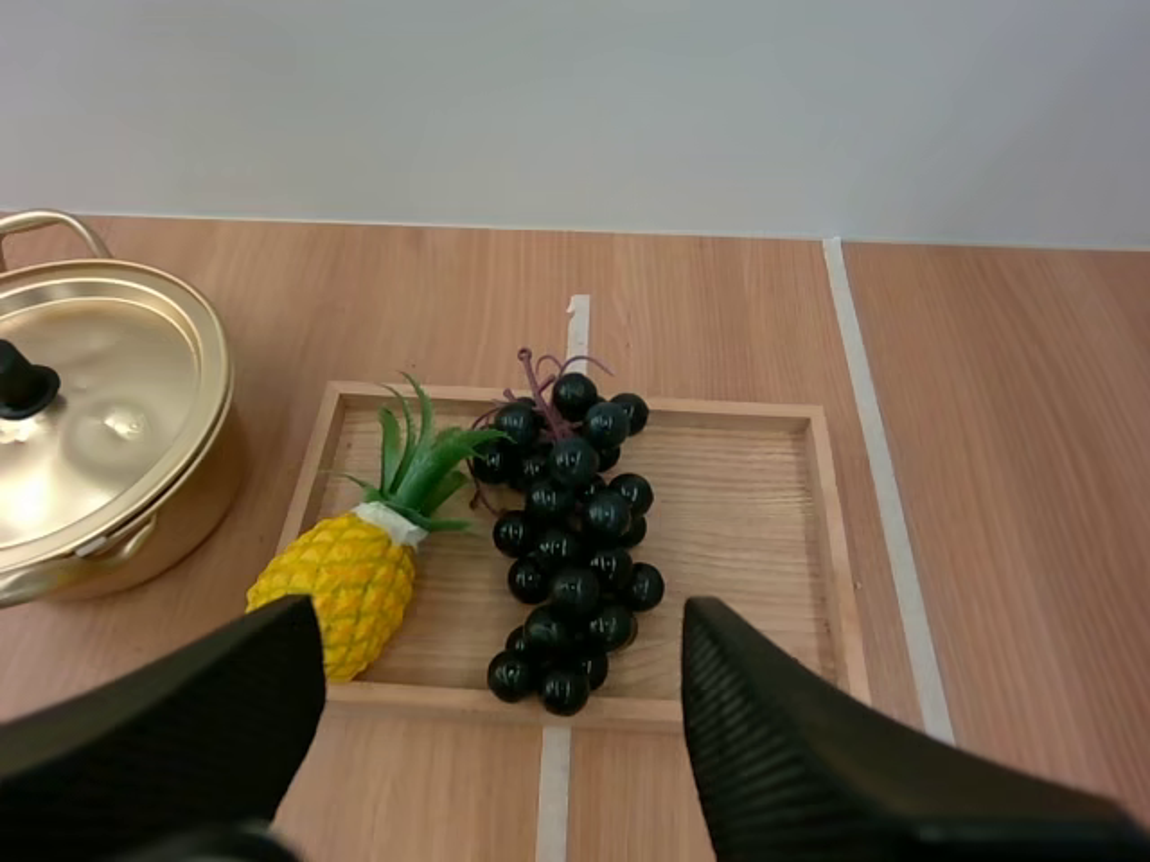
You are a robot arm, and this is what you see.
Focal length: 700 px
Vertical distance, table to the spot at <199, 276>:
0 millimetres
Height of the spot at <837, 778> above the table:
250 millimetres
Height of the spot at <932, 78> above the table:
113 millimetres
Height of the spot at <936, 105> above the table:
98 millimetres
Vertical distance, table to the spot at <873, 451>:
0 millimetres
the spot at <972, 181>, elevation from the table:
49 millimetres
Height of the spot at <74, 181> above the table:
27 millimetres
